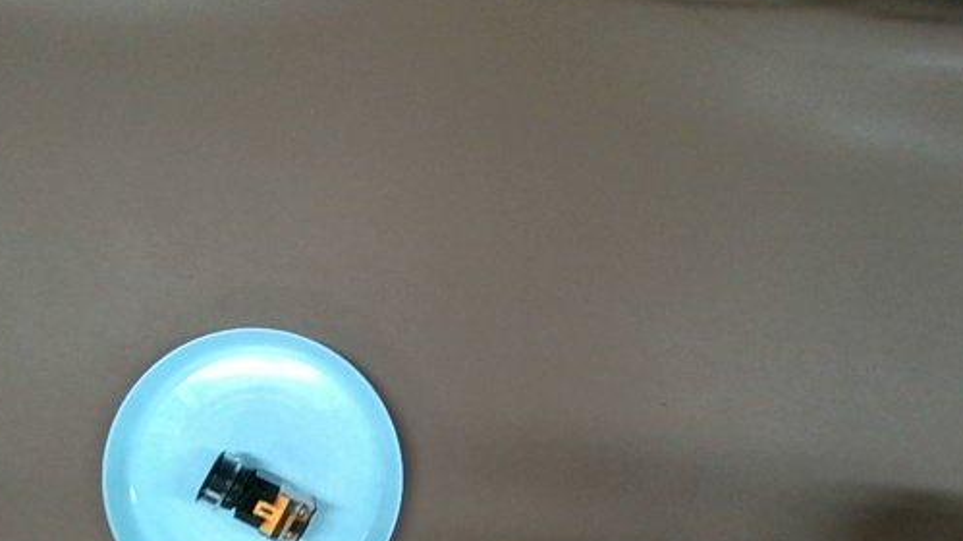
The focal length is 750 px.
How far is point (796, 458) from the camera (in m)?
0.484
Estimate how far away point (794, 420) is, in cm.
48.4
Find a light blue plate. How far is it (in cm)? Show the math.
Location: (273, 397)
Endpoints: (103, 478), (402, 478)
Size in the image = 402 − 103 = 299 px
Actual size ≈ 18.8 cm
Depth = focal length × actual size ÷ size in the image = 750 × 18.8 ÷ 299 = 47.2 cm
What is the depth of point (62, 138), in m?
0.481
